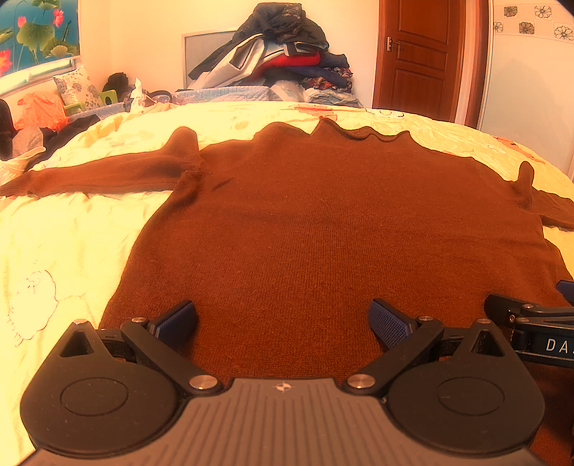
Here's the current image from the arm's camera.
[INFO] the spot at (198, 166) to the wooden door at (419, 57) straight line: 262.1cm
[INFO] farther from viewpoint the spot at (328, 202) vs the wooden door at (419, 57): the wooden door at (419, 57)
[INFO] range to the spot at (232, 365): 12.1cm
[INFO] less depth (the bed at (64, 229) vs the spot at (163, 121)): the bed at (64, 229)
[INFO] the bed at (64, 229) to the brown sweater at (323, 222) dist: 24.7cm
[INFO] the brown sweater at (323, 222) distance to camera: 21.3cm
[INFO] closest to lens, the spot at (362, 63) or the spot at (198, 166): the spot at (198, 166)
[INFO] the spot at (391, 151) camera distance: 35.7cm
